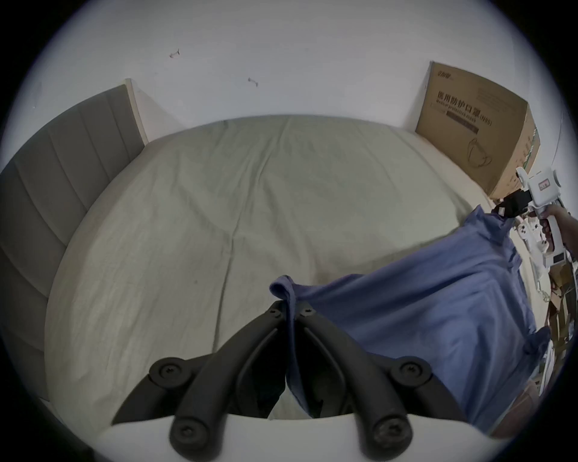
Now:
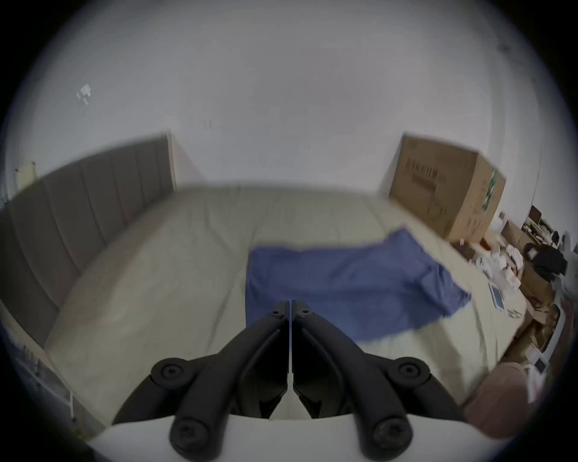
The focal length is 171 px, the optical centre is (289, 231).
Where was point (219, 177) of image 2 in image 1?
[198, 116]
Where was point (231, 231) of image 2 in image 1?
[210, 181]
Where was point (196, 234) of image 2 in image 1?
[156, 198]
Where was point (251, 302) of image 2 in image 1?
hidden
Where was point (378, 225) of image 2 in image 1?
[424, 166]
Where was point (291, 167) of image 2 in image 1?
[294, 91]
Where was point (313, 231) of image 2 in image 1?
[346, 169]
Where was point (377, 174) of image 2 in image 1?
[402, 104]
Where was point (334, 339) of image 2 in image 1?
on the gripper
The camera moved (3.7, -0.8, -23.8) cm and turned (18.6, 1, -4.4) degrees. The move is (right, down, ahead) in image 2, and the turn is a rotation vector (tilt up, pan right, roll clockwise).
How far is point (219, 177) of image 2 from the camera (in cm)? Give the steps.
Same point in image 1: (198, 116)
Lens distortion: too large to triangulate
Depth by eye ≈ 99.1 cm
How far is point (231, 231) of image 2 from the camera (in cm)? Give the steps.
Same point in image 1: (210, 181)
Lens distortion: too large to triangulate
Depth by eye ≈ 56.4 cm
